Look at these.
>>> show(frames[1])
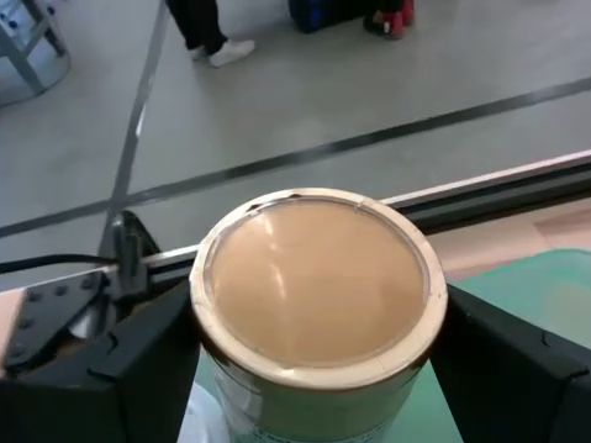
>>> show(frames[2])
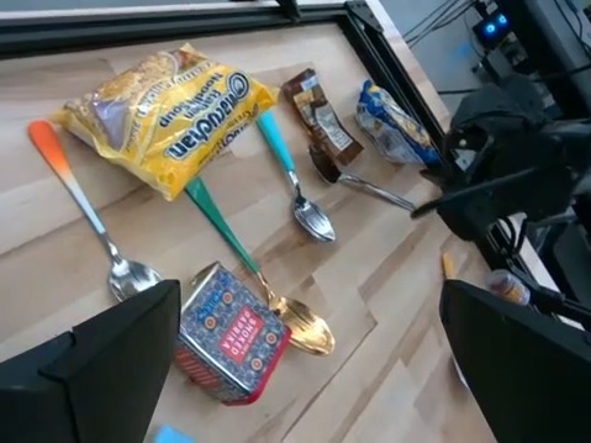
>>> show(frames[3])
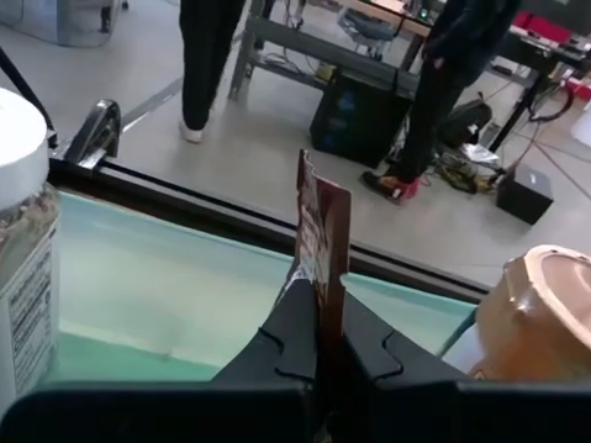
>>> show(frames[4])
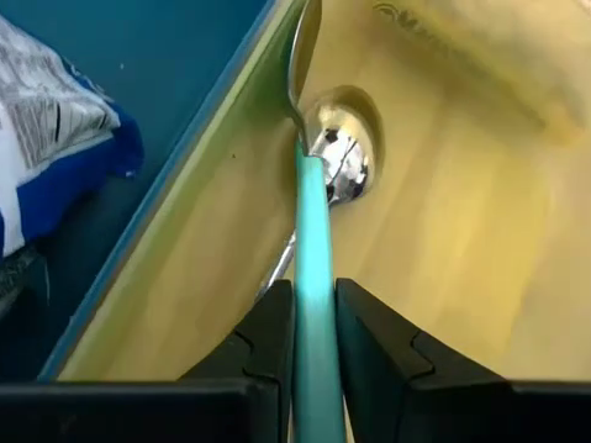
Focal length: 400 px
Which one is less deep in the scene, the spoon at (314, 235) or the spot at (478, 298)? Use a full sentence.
Between the spoon at (314, 235) and the spot at (478, 298), the one more in the foreground is the spoon at (314, 235).
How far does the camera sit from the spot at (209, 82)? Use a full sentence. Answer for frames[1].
The distance from the camera to the spot at (209, 82) is 7 feet.
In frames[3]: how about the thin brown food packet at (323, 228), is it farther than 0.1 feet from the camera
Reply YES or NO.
YES
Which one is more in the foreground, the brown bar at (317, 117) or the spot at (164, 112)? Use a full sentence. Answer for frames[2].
Comparing the brown bar at (317, 117) and the spot at (164, 112), the smaller distance from the camera belongs to the spot at (164, 112).
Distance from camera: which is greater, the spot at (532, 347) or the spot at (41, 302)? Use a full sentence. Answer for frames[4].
Given the spot at (532, 347) and the spot at (41, 302), the farther one from the lens is the spot at (532, 347).
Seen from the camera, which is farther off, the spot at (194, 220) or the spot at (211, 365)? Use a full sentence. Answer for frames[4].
Seen from the camera, of the spot at (194, 220) and the spot at (211, 365) the further one is the spot at (194, 220).
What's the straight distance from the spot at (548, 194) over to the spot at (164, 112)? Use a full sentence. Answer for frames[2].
The straight-line distance between the spot at (548, 194) and the spot at (164, 112) is 1 foot.
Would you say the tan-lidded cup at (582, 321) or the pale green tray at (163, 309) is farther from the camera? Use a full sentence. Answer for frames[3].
Of the tan-lidded cup at (582, 321) and the pale green tray at (163, 309), the camera is farther from the pale green tray.
